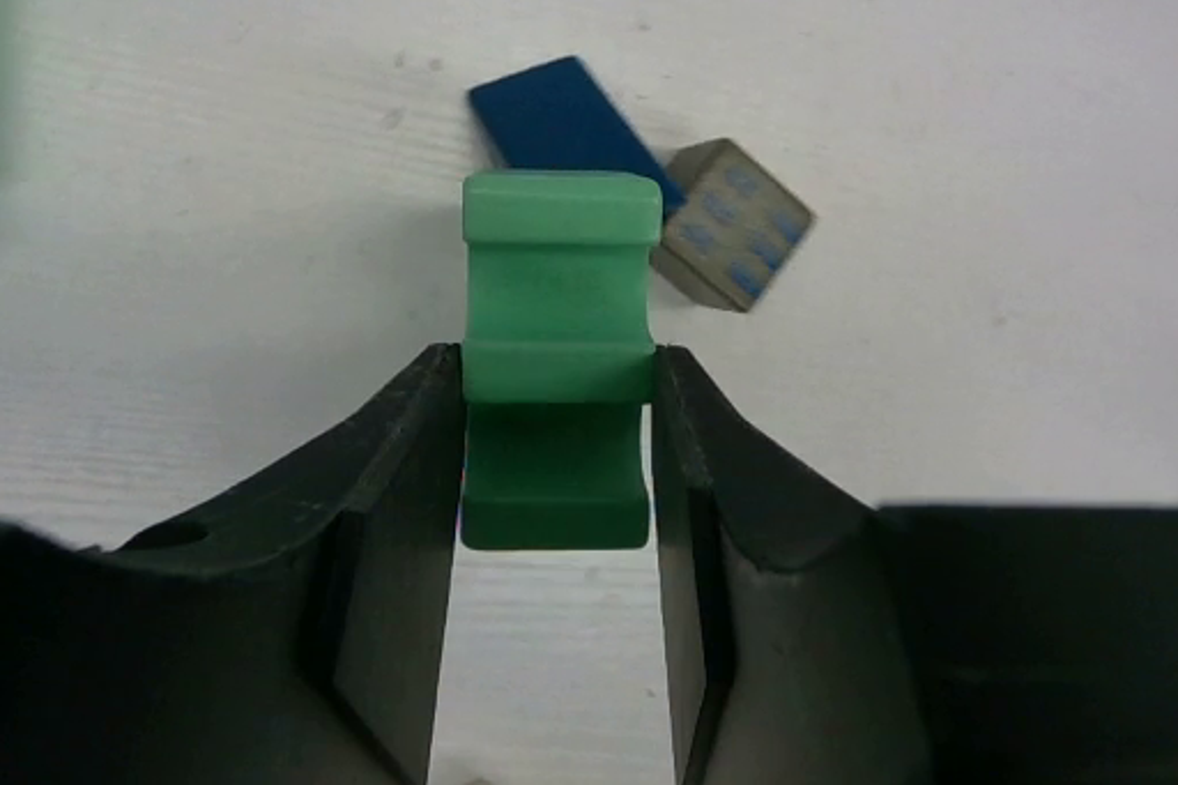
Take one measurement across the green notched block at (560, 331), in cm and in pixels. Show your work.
Real size ≈ 6.1 cm
Edge pixels: (557, 550), (563, 172)
Apparent size = √((563 − 557)² + (550 − 172)²) = 378 px
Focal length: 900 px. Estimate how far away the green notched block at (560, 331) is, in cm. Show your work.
Distance from the camera = focal length × real size / apparent size = 900 × 6.1 / 378 = 14.5 cm
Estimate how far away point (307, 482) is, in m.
0.088
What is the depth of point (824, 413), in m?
0.240
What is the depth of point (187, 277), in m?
0.199
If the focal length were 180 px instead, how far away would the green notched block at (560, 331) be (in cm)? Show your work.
Distance from the camera = focal length × real size / apparent size = 180 × 6.1 / 378 = 2.9 cm
